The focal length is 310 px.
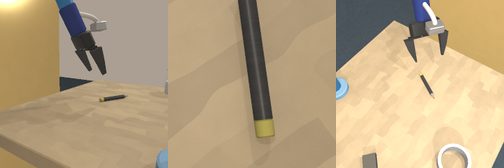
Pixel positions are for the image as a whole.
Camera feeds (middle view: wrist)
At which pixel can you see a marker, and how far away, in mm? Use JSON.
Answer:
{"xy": [255, 62], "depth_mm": 212}

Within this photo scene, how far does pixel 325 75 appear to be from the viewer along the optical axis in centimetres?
23.3

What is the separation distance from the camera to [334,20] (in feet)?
0.787

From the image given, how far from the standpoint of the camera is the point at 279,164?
219 millimetres

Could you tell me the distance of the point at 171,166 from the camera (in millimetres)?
206
